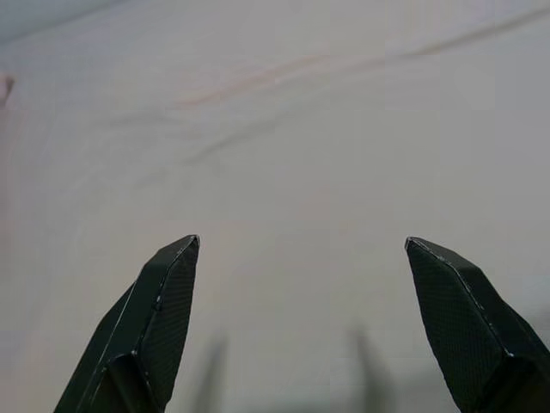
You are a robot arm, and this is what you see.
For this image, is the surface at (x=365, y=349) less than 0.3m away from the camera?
yes

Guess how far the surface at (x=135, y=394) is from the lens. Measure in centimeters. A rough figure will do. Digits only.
7

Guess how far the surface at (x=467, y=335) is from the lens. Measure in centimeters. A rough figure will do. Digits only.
8

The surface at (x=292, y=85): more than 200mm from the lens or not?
yes

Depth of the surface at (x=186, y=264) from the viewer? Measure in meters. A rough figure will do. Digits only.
0.10

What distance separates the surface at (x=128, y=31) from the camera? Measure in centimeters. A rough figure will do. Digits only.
86

